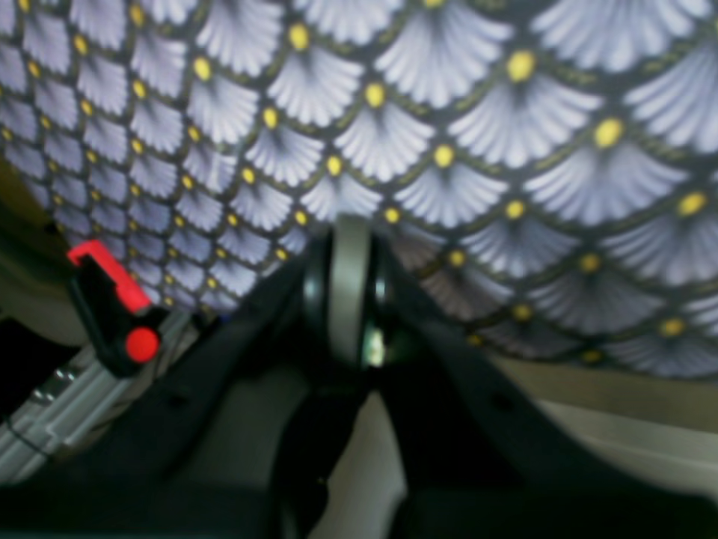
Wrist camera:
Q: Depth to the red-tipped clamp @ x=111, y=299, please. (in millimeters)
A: Approx. 263 mm.
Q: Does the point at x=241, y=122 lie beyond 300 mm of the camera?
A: No.
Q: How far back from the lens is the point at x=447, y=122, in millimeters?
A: Approx. 114 mm.
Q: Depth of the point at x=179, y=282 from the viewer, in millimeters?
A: Approx. 237 mm.
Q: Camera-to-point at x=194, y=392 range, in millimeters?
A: Approx. 65 mm.
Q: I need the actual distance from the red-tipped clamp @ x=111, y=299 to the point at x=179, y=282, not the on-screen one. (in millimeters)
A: Approx. 65 mm.
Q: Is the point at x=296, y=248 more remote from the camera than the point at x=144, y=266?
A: No.
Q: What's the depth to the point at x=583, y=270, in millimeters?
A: Approx. 125 mm.
